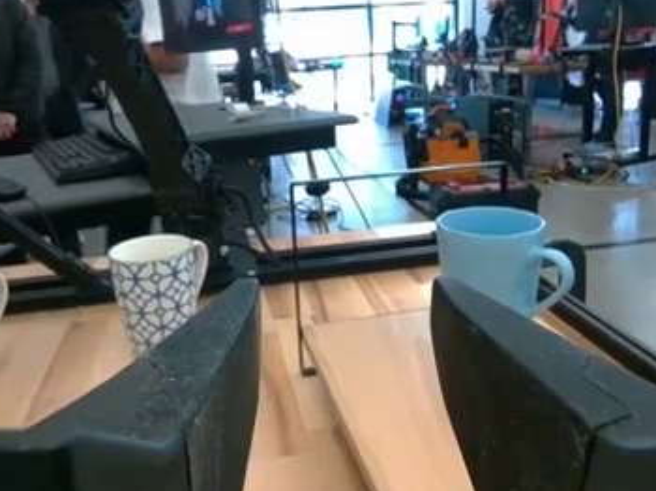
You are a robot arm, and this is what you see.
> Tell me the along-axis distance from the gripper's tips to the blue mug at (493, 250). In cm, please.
about 33.3 cm
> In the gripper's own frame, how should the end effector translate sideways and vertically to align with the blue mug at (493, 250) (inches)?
5.7 in right, 6.0 in down
